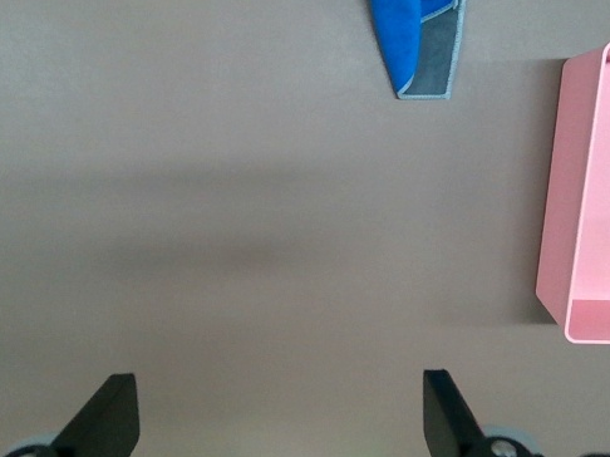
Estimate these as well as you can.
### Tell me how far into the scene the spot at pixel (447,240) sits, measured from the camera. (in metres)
Roughly 0.62 m.

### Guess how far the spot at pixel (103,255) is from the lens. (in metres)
Roughly 0.65 m.

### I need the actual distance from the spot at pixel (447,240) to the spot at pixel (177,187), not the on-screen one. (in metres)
Roughly 0.35 m.

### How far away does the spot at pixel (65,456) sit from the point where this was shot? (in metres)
Roughly 0.12 m.

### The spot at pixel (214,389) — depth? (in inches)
Roughly 27 in.

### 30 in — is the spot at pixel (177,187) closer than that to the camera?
Yes.

